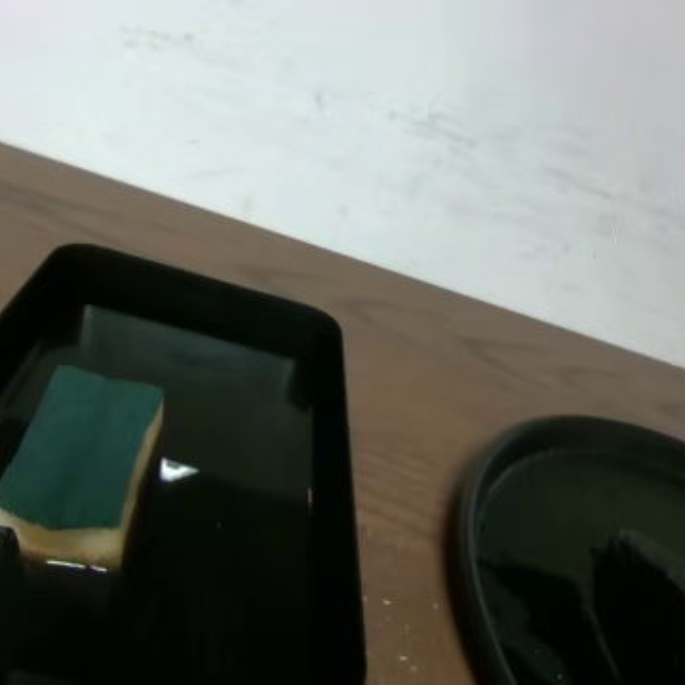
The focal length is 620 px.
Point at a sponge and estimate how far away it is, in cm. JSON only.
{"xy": [67, 491], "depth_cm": 25.3}
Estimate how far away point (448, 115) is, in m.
0.542
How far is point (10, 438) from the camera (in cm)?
30.0
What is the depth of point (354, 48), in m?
0.519
